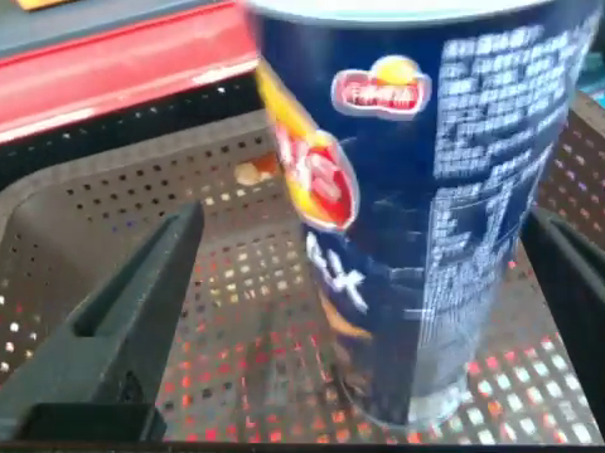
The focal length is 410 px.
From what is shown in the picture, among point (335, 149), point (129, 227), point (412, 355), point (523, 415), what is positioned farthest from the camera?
point (129, 227)

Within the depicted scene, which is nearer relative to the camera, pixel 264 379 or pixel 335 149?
pixel 335 149

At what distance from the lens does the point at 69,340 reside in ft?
0.25

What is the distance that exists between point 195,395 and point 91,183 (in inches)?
5.75

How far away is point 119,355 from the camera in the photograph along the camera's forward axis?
7.5 cm

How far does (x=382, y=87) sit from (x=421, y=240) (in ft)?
0.12

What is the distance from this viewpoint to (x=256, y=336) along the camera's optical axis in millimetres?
259

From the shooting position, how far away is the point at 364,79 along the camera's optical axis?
66 millimetres

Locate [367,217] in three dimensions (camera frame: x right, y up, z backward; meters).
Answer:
(0.014, 0.002, -0.090)

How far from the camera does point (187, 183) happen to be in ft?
0.91

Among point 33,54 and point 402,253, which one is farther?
point 33,54

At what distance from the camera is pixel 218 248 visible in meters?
0.30

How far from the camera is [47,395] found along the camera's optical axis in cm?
6.7

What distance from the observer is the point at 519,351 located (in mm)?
229

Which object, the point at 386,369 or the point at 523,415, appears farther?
the point at 523,415

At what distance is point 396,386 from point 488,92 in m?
0.13

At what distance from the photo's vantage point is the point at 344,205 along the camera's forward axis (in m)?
0.09

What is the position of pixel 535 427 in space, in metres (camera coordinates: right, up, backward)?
(0.122, -0.106, -0.206)

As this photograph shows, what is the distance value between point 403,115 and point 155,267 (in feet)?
0.21

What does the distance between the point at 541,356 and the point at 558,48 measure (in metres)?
0.22

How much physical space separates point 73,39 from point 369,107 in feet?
0.77

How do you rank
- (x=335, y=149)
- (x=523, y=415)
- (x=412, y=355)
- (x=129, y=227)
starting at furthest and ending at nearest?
1. (x=129, y=227)
2. (x=523, y=415)
3. (x=412, y=355)
4. (x=335, y=149)

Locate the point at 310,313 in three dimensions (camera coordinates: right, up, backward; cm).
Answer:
(0.5, -5.5, -25.9)
